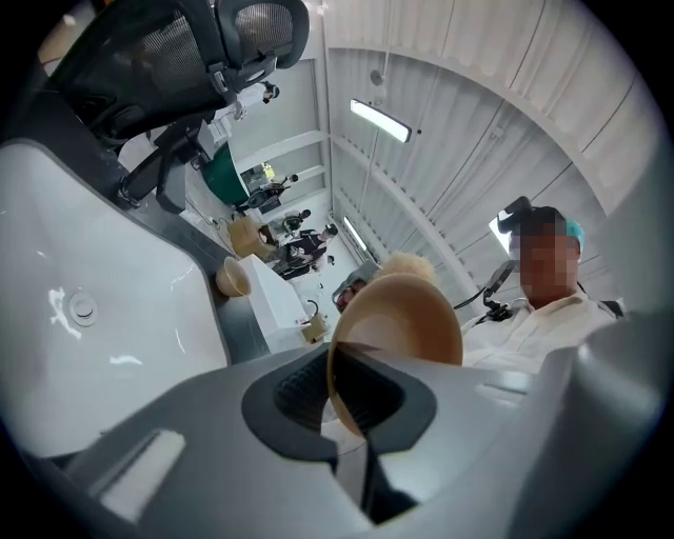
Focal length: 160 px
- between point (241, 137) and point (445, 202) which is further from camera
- Point (241, 137)
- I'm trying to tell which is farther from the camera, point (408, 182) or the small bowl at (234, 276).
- Point (408, 182)
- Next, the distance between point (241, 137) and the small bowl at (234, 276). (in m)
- 3.53 meters
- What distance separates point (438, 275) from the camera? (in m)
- 2.50 meters
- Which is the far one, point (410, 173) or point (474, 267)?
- Point (410, 173)
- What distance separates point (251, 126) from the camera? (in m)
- 2.26 meters
